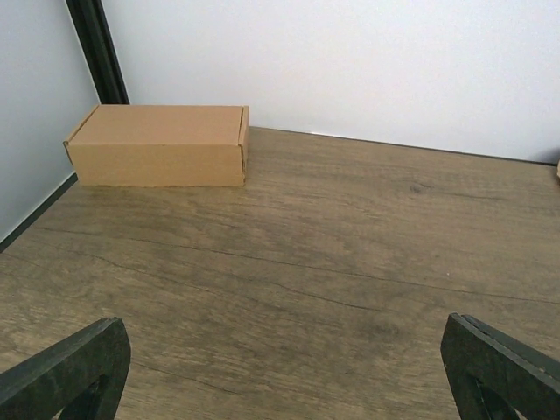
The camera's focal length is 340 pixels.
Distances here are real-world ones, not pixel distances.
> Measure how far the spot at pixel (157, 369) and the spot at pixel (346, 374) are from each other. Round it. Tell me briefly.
Around 5 inches, point to point.
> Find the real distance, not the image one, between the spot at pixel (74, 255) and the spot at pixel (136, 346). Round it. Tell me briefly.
About 5 inches, straight-line.
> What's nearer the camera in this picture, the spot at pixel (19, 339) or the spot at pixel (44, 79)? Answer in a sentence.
The spot at pixel (19, 339) is nearer the lens.
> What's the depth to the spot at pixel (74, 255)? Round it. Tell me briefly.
12 inches from the camera.
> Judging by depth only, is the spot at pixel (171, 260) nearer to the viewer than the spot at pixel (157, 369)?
No.
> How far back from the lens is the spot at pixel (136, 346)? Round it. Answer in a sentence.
Its depth is about 10 inches.
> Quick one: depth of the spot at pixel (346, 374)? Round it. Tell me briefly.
About 9 inches from the camera.
